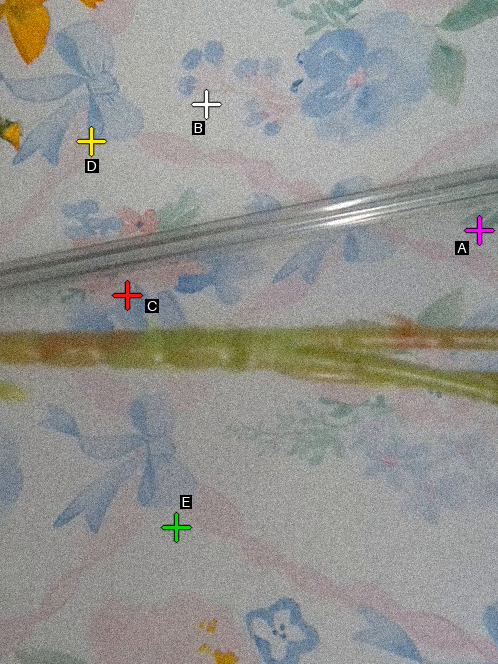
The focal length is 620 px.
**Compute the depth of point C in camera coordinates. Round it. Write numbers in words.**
Eighty-three centimetres

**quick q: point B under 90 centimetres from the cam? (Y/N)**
Y

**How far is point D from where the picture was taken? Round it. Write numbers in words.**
Seventy-one centimetres

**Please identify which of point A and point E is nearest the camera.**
Point E

